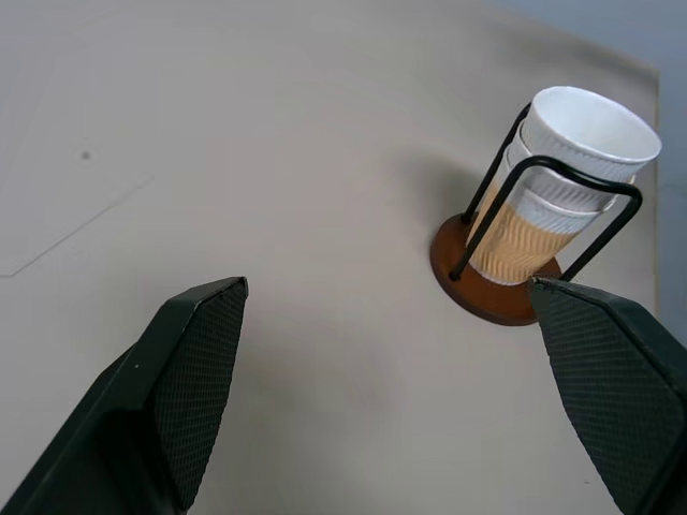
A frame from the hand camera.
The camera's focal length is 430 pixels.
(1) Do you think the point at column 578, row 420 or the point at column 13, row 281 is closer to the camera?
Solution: The point at column 578, row 420.
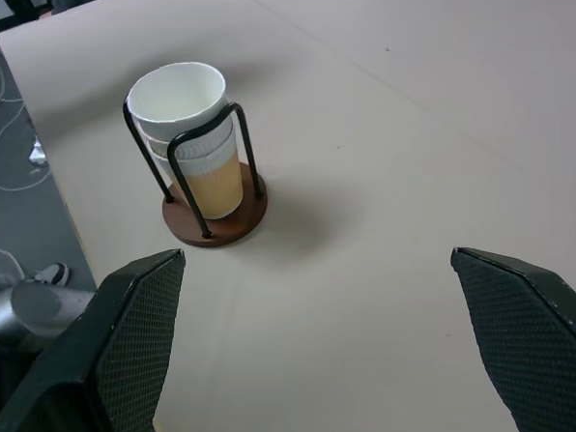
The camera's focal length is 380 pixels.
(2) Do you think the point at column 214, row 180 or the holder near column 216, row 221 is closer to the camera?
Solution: The point at column 214, row 180.
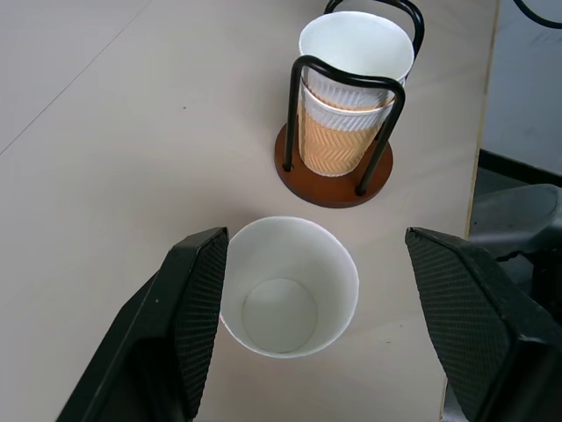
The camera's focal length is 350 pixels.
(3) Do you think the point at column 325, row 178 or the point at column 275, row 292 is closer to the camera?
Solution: The point at column 275, row 292.
